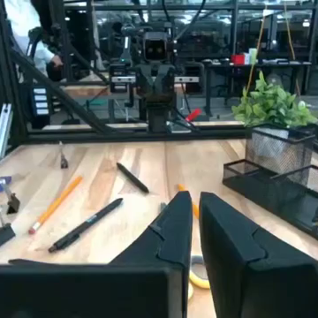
[request] Tell me whether the spot at (268, 88) is closer to the camera than the organizer at pixel (280, 178).
[1] No
[2] Yes
[reply] 1
[request] Could you estimate how far the spot at (262, 218) is from the camera?
[1] 85.1 centimetres
[2] 41.0 centimetres
[reply] 2
[request] Not the pixel distance, the real one: how far is the spot at (232, 133) from the organizer at pixel (280, 178)?
[1] 87.7 centimetres
[2] 35.3 centimetres
[3] 55.7 centimetres
[4] 138.3 centimetres
[reply] 2
[request] depth check: the spot at (232, 133) beyond the spot at (173, 219)?
[1] No
[2] Yes
[reply] 2
[request] Tell me the distance from the viewpoint to the spot at (295, 151).
[1] 82.4 centimetres
[2] 44.0 centimetres
[3] 154.5 centimetres
[4] 23.4 centimetres
[reply] 2
[request] Compute the depth of the spot at (312, 24) in camera coordinates.
[1] 408.1 centimetres
[2] 226.3 centimetres
[reply] 1
[request] Report the depth value at the spot at (16, 99).
[1] 71.4 centimetres
[2] 42.4 centimetres
[reply] 1
